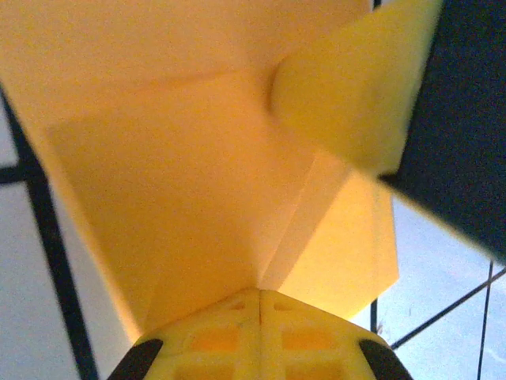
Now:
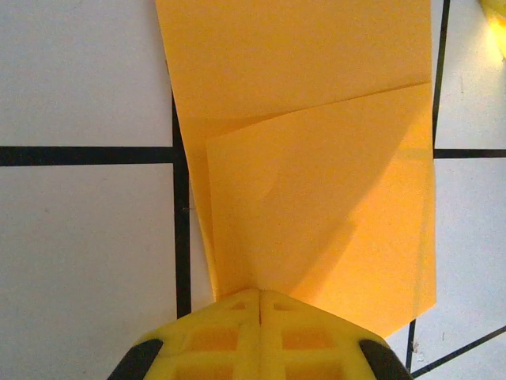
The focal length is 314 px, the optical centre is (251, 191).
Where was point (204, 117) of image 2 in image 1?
[57, 120]
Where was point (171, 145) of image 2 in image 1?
[16, 161]
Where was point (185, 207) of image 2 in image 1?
[55, 233]
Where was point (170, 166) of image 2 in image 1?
[21, 187]
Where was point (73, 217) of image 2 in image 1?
out of view
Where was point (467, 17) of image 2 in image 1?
out of view
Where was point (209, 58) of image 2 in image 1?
[48, 41]
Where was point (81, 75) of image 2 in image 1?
out of view
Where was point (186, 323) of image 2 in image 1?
on the gripper
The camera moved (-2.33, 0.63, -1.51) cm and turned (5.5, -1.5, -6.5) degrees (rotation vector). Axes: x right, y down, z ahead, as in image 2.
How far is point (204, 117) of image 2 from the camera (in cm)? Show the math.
Same point in image 1: (57, 120)
Lens distortion: small
Without the rotation = (57, 120) rotated by (-5.5, 1.5, 6.5) degrees = (79, 132)
Parallax in x = 79 - 204 = -125 px
Pixels from centre = 79 - 251 = -172 px
Depth = (focal length * move right - pixels from centre * move ahead) / parallax = (314 * (-2.33) - (-172) * (-1.51)) / (-125) = (-731.62 - 259.72) / (-125) = -991.34 / (-125) = 7.9 cm
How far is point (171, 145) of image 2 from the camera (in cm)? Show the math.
Same point in image 1: (16, 161)
Lens distortion: small
Without the rotation = (16, 161) rotated by (-5.5, 1.5, 6.5) degrees = (34, 166)
Parallax in x = 34 - 171 = -137 px
Pixels from centre = 34 - 251 = -217 px
Depth = (focal length * move right - pixels from centre * move ahead) / parallax = (314 * (-2.33) - (-217) * (-1.51)) / (-137) = (-731.62 - 327.67) / (-137) = -1059.29 / (-137) = 7.7 cm
